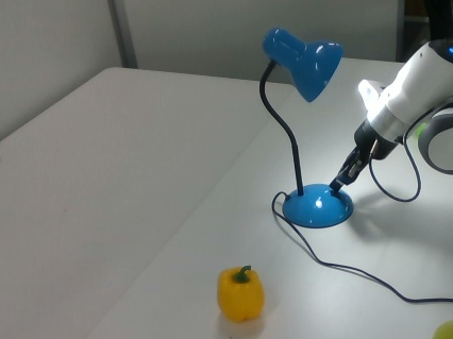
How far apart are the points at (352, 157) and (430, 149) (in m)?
0.220
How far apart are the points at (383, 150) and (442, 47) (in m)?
0.206
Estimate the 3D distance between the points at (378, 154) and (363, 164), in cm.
3.3
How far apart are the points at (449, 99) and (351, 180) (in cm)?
22.6
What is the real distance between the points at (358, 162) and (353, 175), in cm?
2.7
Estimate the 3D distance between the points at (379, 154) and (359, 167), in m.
0.043
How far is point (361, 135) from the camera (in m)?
1.143
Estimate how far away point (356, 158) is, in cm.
115.9
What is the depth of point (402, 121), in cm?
108.1
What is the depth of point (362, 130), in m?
1.141
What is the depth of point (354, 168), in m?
1.164
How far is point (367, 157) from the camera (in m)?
1.153
